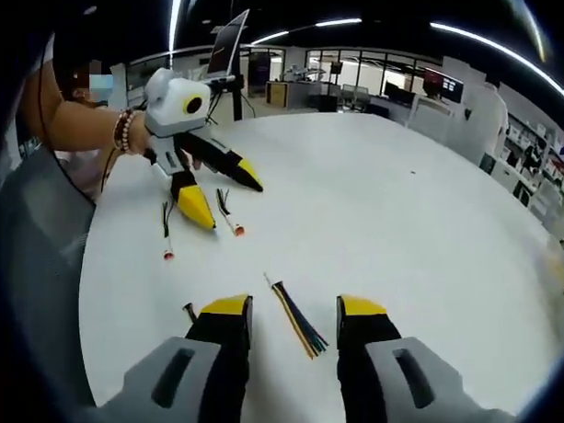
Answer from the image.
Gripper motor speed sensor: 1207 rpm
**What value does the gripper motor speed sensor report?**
The gripper motor speed sensor reports 1207 rpm.

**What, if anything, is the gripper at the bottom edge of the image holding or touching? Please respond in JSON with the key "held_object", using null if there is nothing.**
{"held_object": null}

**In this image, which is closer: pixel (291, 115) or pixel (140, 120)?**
pixel (140, 120)

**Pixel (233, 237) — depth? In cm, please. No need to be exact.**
20

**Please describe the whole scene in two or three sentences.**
A large white table fills much of the view, with several short bundles of coloured wires lying on it. Two dark gripper fingers with yellow tips extend from the bottom edge, and an arm wearing a beaded bracelet is beside another yellow-tipped device at the left. The background is an indoor workspace with desks, monitors, glass partitions and linear ceiling lights.

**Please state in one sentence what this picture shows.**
The picture shows a gripper's view of a white table in an office-like room, with short bundles of coloured wires on the table and another gripping device at the left.

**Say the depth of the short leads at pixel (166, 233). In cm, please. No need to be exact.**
20

